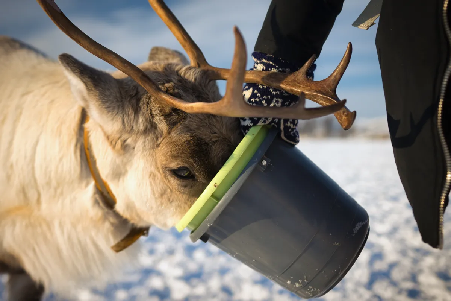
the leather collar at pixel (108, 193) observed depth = 86.9 cm
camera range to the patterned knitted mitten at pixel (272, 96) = 72.3 cm
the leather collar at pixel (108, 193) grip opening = 2.5 cm
